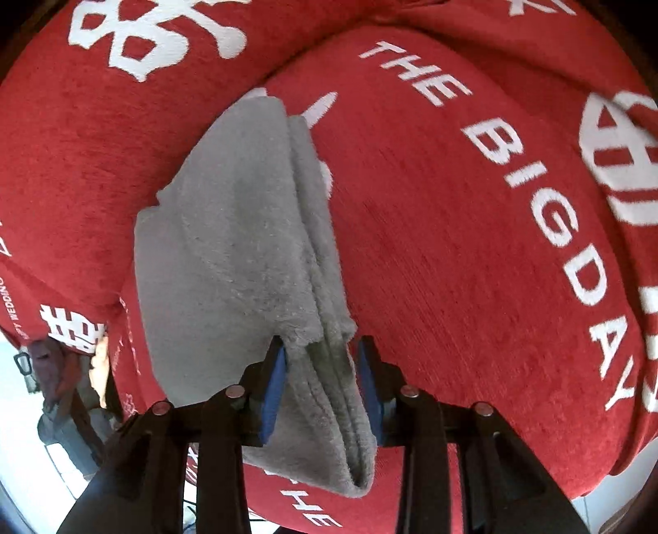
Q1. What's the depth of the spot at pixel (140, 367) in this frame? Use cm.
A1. 38.3 cm

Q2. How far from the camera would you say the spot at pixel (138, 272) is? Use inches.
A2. 8.7 in

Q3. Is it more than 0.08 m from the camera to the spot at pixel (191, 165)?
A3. yes

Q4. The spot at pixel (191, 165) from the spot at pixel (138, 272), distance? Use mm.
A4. 136 mm

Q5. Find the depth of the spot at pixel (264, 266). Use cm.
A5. 13.2 cm

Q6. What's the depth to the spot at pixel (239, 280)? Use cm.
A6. 14.2 cm

